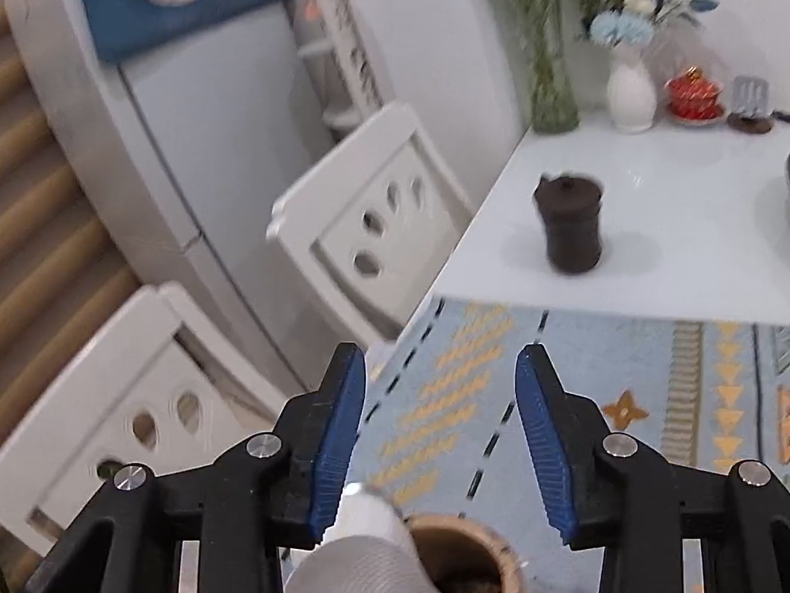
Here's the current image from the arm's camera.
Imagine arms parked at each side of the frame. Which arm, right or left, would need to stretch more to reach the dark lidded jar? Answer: left
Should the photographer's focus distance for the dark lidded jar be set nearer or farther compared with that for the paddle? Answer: farther
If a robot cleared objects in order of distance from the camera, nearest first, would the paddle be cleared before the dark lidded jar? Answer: yes
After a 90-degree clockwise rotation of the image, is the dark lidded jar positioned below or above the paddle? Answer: below
